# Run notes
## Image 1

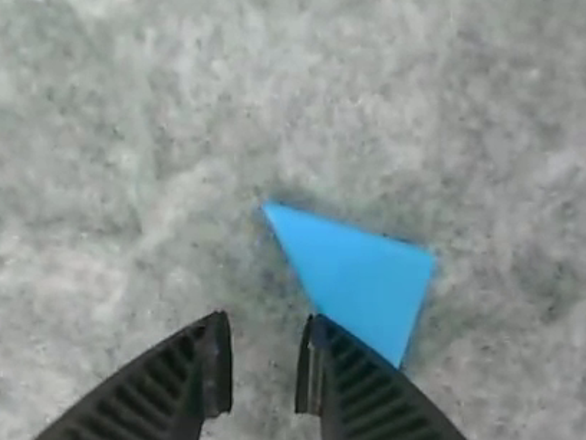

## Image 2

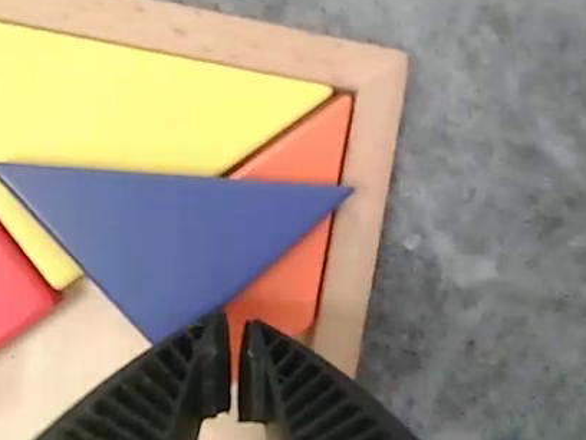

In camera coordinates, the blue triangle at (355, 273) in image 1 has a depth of 0.12 meters.
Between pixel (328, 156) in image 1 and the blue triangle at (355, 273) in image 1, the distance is 0.02 meters.
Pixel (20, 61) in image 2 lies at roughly 0.12 meters from the camera.
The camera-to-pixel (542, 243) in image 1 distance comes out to 0.13 meters.
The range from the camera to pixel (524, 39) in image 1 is 0.12 meters.
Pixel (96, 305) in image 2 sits 0.14 meters from the camera.
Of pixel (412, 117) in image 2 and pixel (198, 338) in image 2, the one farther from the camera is pixel (412, 117) in image 2.
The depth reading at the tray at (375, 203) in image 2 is 0.14 meters.
